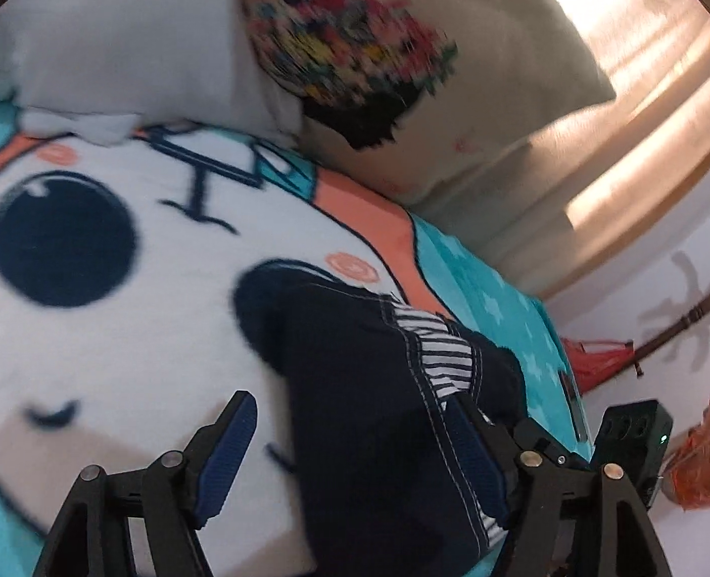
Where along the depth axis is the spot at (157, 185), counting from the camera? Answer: 16.2 cm
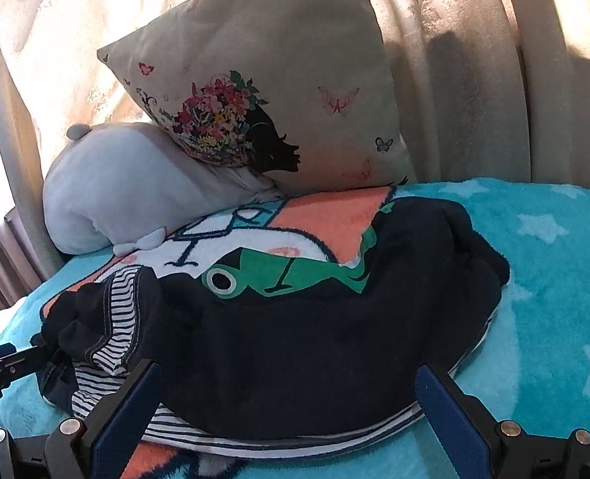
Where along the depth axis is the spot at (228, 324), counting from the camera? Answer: 17.5 cm
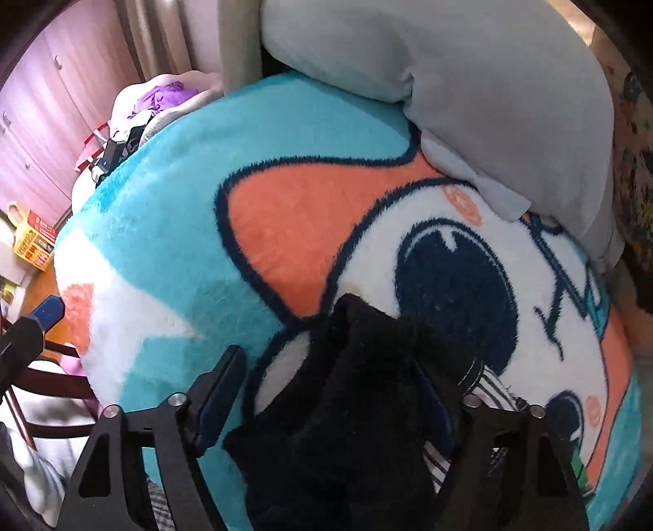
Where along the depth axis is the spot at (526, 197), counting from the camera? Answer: 14.3 cm
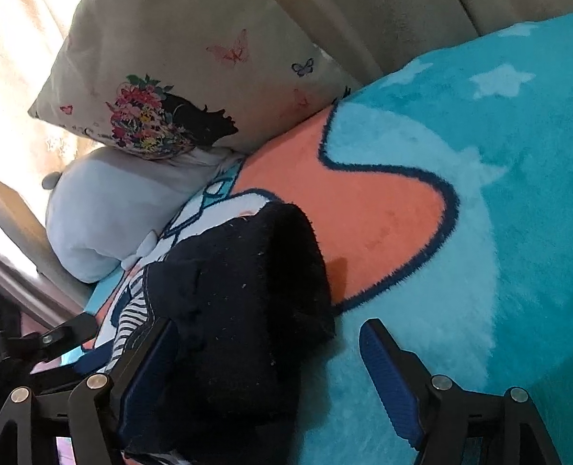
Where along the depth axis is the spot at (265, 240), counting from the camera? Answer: 12.3 cm
